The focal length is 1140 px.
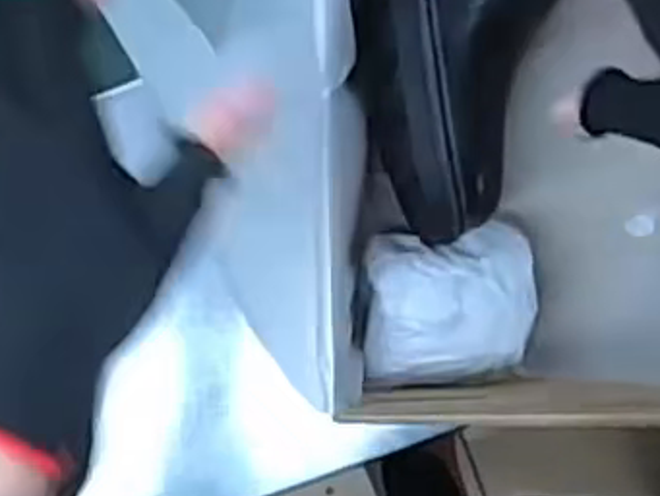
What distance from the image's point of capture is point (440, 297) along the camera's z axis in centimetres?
50.9

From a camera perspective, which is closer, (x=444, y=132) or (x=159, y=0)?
(x=444, y=132)

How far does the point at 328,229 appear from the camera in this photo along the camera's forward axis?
0.47 meters

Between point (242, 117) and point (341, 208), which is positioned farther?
point (341, 208)

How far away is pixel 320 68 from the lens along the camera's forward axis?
465 mm

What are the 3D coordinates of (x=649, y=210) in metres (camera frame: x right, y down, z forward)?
(0.153, -0.018, 0.554)

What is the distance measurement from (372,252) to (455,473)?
807mm

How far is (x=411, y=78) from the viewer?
489mm

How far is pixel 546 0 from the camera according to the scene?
0.52 m

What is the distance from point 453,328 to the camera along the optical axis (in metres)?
0.51

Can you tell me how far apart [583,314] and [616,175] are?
0.07 m

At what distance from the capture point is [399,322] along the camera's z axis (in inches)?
19.72

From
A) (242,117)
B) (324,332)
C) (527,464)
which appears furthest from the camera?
(527,464)

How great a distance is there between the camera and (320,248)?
473mm

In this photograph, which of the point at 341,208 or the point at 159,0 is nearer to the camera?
the point at 341,208

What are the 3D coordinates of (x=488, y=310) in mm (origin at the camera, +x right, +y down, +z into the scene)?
(71, 28, 515)

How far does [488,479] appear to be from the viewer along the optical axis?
1365 mm

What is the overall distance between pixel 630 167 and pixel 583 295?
69mm

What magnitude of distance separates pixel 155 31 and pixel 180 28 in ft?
0.12

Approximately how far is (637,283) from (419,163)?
13.9cm

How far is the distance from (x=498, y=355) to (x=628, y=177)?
0.11 metres

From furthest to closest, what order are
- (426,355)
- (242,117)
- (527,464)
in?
(527,464) → (426,355) → (242,117)

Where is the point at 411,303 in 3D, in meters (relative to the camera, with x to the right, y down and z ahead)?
(0.036, 0.024, 0.503)
